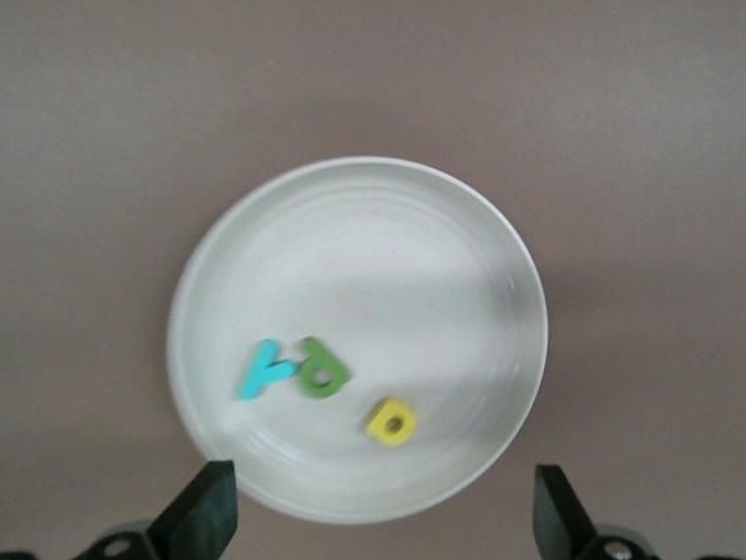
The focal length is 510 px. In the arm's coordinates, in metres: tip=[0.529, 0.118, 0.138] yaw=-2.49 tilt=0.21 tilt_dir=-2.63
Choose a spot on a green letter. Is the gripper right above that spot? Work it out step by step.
Green letter: pixel (321, 369)
Going straight down, the gripper lands at: (355, 364)
Gap right in the picture: about -0.020 m
Gap up in the picture: about -0.001 m
Picture right, in the arm's axes = (cos(yaw), sin(yaw)) = (cos(-2.49), sin(-2.49)) = (-0.795, -0.606)
Picture up, in the arm's axes = (-sin(yaw), cos(yaw)) = (0.606, -0.795)
Move = gap right * picture right + gap up * picture up = -0.020 * (-0.795, -0.606) + (-0.001) * (0.606, -0.795) = (0.015, 0.013) m
Target = tip + move = (0.529, 0.118) + (0.015, 0.013) = (0.544, 0.131) m
Distance to move = sqrt(0.015^2 + 0.013^2) = 0.01985 m
Lined up (within 0.02 m)? 0.01985 < 0.02, so yes
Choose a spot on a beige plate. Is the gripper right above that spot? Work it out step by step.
Beige plate: pixel (369, 264)
Going straight down, the gripper lands at: (355, 364)
Gap right in the picture: about 0.008 m
Gap up in the picture: about 0.057 m
Picture right, in the arm's axes = (cos(yaw), sin(yaw)) = (cos(-2.49), sin(-2.49)) = (-0.795, -0.606)
Picture up, in the arm's axes = (-sin(yaw), cos(yaw)) = (0.606, -0.795)
Move = gap right * picture right + gap up * picture up = 0.008 * (-0.795, -0.606) + 0.057 * (0.606, -0.795) = (0.028, -0.050) m
Target = tip + move = (0.529, 0.118) + (0.028, -0.050) = (0.557, 0.068) m
Distance to move = sqrt(0.028^2 + (-0.050)^2) = 0.057 m
Lined up (within 0.02 m)? 0.057 >= 0.02, so no
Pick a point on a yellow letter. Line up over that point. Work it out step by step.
Yellow letter: pixel (391, 421)
Going straight down, the gripper lands at: (355, 364)
Gap right in the picture: about 0.020 m
Gap up in the picture: about -0.037 m
Picture right, in the arm's axes = (cos(yaw), sin(yaw)) = (cos(-2.49), sin(-2.49)) = (-0.795, -0.606)
Picture up, in the arm's axes = (-sin(yaw), cos(yaw)) = (0.606, -0.795)
Move = gap right * picture right + gap up * picture up = 0.020 * (-0.795, -0.606) + (-0.037) * (0.606, -0.795) = (-0.038, 0.017) m
Target = tip + move = (0.529, 0.118) + (-0.038, 0.017) = (0.491, 0.135) m
Distance to move = sqrt((-0.038)^2 + 0.017^2) = 0.042 m
Lined up before the move (within 0.02 m)? 0.042 >= 0.02, so no
